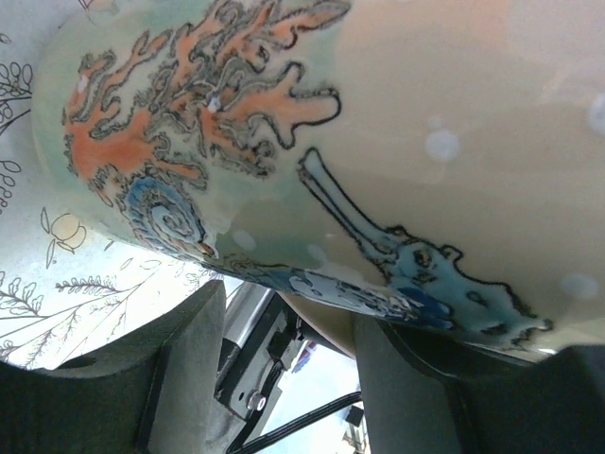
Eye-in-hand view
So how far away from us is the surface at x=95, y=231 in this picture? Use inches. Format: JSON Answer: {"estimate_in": 5.3}
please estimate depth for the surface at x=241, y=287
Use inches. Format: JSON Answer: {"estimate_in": 10.0}
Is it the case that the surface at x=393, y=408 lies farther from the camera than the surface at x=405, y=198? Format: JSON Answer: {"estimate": true}
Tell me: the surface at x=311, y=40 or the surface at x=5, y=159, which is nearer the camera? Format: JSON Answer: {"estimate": "surface at x=311, y=40"}
